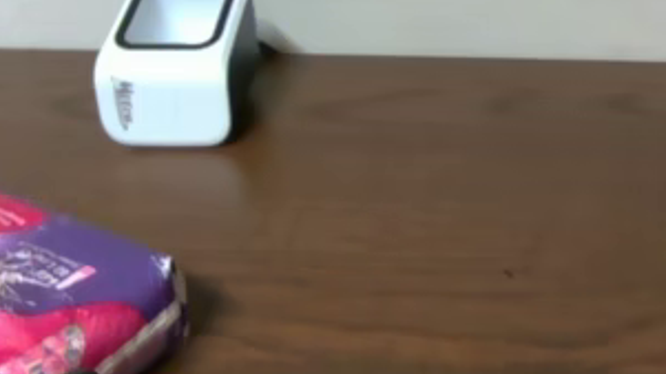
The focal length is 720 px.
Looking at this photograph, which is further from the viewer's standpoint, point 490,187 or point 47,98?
point 47,98

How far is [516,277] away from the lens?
36.5 cm

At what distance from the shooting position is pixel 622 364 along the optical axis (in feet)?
1.01

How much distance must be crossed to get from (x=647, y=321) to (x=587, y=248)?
0.200ft

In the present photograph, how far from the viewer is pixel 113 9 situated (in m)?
0.65

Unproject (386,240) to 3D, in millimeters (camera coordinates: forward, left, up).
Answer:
(403, -31, -29)

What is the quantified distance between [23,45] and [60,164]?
23.3 centimetres

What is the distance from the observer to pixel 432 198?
0.43 metres

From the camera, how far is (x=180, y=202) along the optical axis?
45.7cm

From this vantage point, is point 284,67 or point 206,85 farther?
point 284,67

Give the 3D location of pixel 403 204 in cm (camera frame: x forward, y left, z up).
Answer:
(43.1, -4.4, -1.0)

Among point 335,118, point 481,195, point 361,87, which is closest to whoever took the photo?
point 481,195

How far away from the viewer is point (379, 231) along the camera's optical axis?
412mm

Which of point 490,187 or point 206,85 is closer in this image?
point 490,187

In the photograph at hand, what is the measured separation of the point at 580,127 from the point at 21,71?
0.46 metres

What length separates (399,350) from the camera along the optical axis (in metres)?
0.33

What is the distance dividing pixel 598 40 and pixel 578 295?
304 mm

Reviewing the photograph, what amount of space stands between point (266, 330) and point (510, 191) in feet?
0.56

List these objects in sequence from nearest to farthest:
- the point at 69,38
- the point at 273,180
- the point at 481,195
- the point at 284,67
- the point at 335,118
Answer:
the point at 481,195 < the point at 273,180 < the point at 335,118 < the point at 284,67 < the point at 69,38

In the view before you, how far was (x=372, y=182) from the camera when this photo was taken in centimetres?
45.5

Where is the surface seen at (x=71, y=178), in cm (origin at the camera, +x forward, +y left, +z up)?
(49.3, 16.2, 0.6)

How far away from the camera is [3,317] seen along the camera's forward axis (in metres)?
0.29

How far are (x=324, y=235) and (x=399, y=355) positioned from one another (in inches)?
4.02
